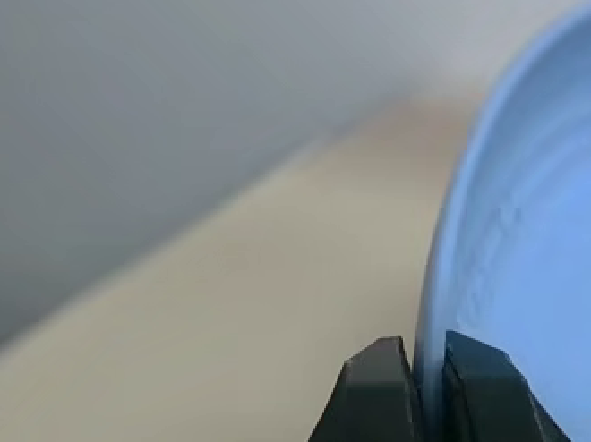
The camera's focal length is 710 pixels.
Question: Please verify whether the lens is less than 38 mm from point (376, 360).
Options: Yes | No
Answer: No

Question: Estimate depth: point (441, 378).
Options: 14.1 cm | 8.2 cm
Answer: 8.2 cm

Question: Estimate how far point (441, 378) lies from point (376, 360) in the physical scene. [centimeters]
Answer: 0.8 cm

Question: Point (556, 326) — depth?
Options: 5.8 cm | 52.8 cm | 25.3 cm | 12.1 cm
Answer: 12.1 cm

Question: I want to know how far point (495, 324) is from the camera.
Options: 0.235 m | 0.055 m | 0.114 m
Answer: 0.114 m

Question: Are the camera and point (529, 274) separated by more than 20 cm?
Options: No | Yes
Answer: No

